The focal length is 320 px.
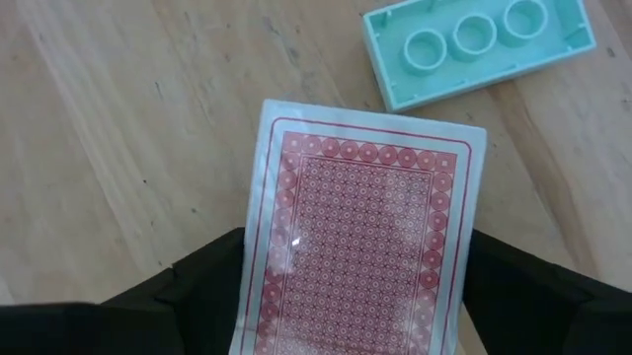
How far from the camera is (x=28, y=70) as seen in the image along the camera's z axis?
98mm

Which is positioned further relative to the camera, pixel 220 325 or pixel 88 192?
pixel 88 192

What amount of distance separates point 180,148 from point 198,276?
0.047 meters

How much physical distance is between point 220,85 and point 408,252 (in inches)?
2.93

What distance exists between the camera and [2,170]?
10.0 cm

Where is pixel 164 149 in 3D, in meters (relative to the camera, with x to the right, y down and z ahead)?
(-0.049, -0.010, 0.100)

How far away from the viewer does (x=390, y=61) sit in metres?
0.097

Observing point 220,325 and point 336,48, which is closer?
point 220,325

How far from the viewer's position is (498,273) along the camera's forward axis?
77 mm

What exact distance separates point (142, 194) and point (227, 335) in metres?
0.052

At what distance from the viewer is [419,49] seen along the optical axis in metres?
0.097

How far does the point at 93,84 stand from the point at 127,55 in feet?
0.046

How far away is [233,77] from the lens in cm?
9.9

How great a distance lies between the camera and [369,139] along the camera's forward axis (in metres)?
0.082

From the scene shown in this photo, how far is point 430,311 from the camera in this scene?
84 millimetres

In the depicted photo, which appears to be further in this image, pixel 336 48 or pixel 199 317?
pixel 336 48

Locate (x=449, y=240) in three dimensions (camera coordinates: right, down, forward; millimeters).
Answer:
(34, 15, 83)

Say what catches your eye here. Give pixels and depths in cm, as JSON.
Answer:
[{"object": "pale teal plastic block", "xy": [479, 44], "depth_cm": 9.7}, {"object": "red-backed playing card deck", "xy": [360, 237], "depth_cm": 8.4}]
